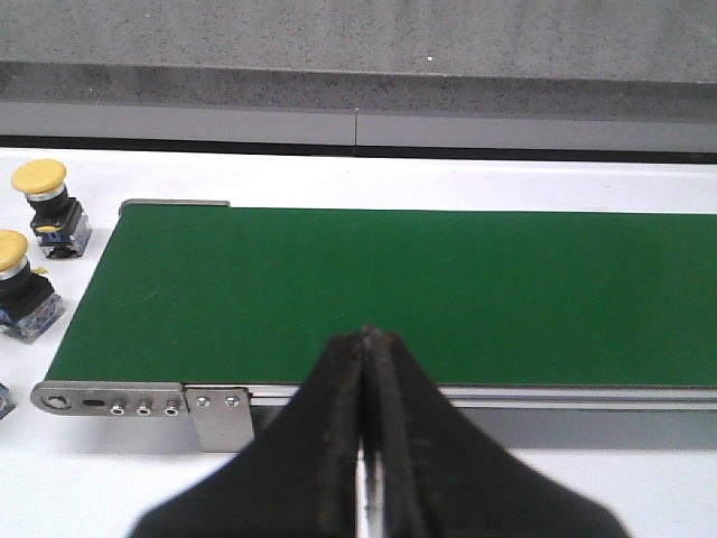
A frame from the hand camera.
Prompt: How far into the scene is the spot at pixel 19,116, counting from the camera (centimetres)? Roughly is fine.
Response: Roughly 55 centimetres.

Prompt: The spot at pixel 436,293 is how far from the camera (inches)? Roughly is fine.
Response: It's 14 inches away.

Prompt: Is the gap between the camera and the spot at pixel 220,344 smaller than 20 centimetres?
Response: No.

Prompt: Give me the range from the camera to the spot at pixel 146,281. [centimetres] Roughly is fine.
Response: It's 35 centimetres away.

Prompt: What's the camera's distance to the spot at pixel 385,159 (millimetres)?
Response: Approximately 576 millimetres.

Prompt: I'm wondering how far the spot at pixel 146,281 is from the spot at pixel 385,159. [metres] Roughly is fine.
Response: Looks like 0.30 metres.

